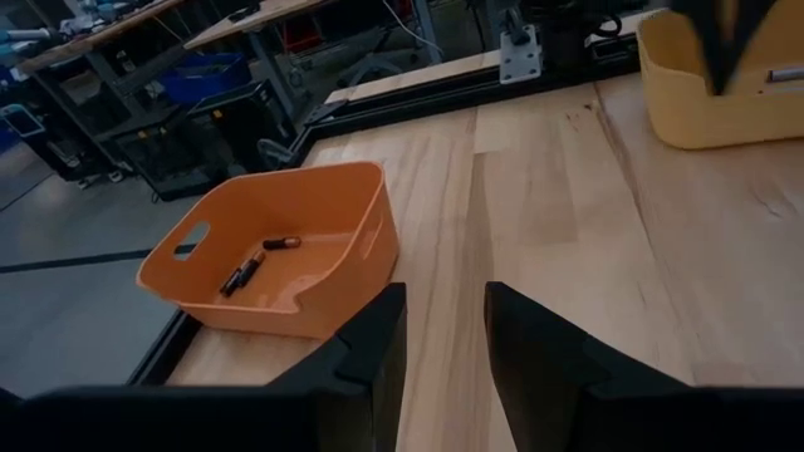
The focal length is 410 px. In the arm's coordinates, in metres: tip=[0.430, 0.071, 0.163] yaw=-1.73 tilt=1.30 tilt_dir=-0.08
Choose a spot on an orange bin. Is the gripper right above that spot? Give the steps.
Orange bin: at (270, 251)
Spot straight below the gripper: below the picture
Gap right in the picture ≈ -0.203 m
Gap up in the picture ≈ 0.259 m
Picture right, in the arm's axes = (cos(yaw), sin(yaw)) = (cos(-1.73), sin(-1.73)) = (-0.159, -0.987)
Picture up, in the arm's axes = (-sin(yaw), cos(yaw)) = (0.987, -0.159)
Move = gap right × picture right + gap up × picture up = -0.203 × (-0.159, -0.987) + 0.259 × (0.987, -0.159) = (0.288, 0.159) m
Goal = tip + move = (0.430, 0.071) + (0.288, 0.159) = (0.718, 0.230) m
Length of the move = √(0.288² + 0.159²) = 0.329 m
Lined up (within 0.02 m)? 0.329 ≥ 0.02, so no
